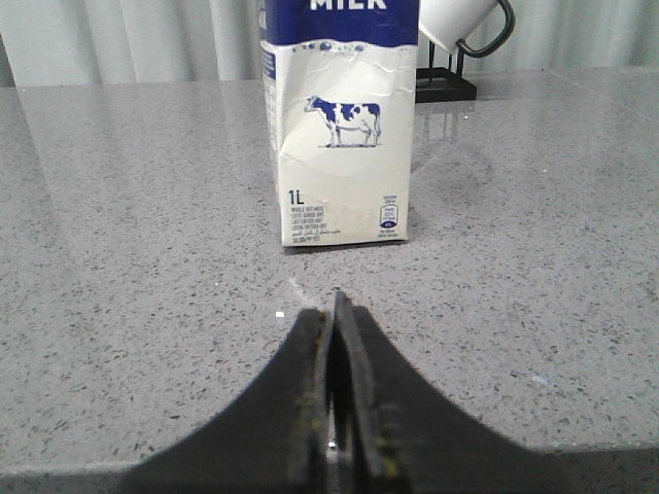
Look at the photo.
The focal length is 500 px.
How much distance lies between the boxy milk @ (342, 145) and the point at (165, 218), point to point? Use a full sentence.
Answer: The straight-line distance between the boxy milk @ (342, 145) and the point at (165, 218) is 142 mm.
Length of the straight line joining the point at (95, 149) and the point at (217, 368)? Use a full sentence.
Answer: The distance of the point at (95, 149) from the point at (217, 368) is about 334 mm.
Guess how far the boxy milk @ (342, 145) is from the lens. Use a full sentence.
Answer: From where the picture was taken, the boxy milk @ (342, 145) is about 260 mm away.
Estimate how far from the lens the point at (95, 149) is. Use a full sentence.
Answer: The picture puts the point at (95, 149) at a depth of 466 mm.
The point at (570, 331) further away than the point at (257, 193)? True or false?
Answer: false
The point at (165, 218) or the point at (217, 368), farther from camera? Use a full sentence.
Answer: Between the point at (165, 218) and the point at (217, 368), the more distant from the lens is the point at (165, 218).
